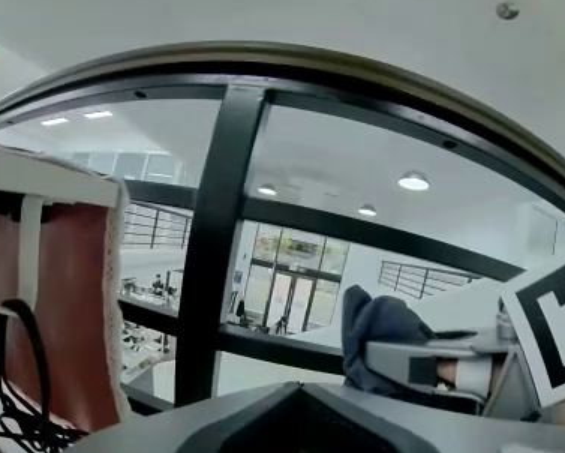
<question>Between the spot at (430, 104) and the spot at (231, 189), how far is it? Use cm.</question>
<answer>28.7</answer>
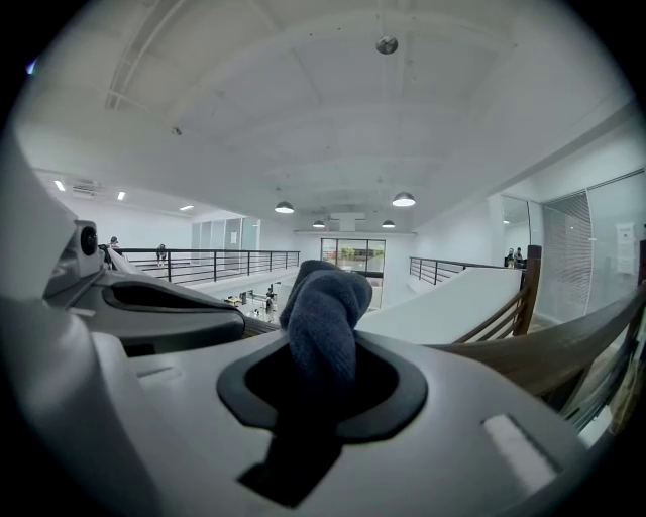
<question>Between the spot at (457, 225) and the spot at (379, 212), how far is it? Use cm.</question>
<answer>401.0</answer>
